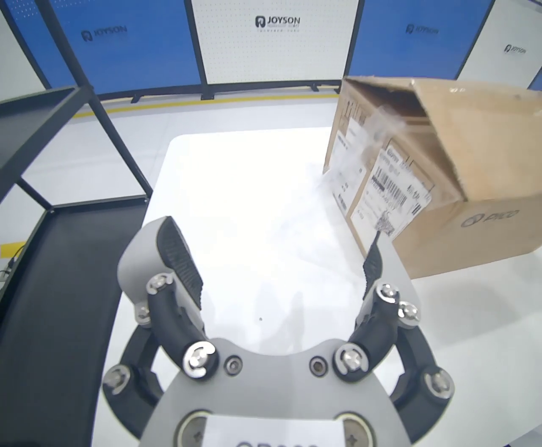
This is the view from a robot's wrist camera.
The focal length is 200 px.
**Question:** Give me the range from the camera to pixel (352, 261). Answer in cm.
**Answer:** about 29 centimeters

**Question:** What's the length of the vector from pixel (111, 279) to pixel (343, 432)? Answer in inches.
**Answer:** about 26 inches

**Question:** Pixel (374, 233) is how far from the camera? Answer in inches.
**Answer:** about 10 inches

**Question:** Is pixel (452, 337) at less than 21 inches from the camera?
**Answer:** yes

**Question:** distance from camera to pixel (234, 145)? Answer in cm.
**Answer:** about 46 centimeters

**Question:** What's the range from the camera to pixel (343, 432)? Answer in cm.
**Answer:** about 4 centimeters

